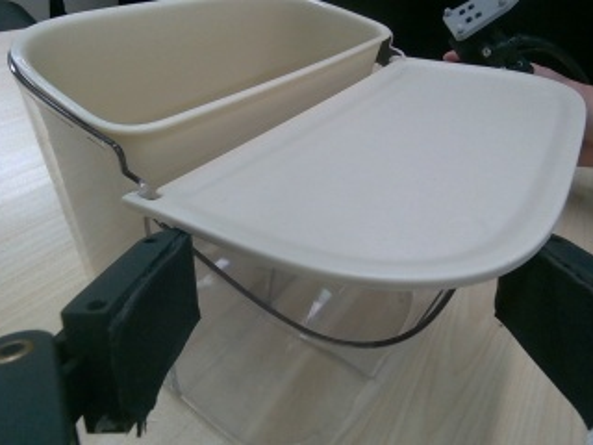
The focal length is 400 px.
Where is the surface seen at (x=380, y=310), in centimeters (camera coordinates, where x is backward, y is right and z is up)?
(-24.5, 5.2, -5.4)

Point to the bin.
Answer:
[193, 56]

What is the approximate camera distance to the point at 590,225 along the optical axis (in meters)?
0.348

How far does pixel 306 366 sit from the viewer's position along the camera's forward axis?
21.1 cm

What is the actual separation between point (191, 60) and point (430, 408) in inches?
8.20

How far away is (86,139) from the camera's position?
0.103m

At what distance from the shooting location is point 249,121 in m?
0.121

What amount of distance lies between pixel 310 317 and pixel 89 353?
177mm

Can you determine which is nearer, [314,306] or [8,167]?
[314,306]

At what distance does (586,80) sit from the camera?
0.321m

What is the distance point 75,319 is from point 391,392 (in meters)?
0.182

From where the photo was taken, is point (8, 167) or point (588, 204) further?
point (588, 204)

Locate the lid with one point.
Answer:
[395, 167]

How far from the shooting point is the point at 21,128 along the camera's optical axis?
318mm

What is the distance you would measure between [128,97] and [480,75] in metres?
0.159

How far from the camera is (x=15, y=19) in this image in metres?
1.018

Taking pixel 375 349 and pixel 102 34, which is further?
pixel 375 349

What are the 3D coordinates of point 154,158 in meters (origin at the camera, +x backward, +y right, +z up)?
(-0.108, -0.038, 0.017)

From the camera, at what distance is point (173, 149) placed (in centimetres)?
11.1
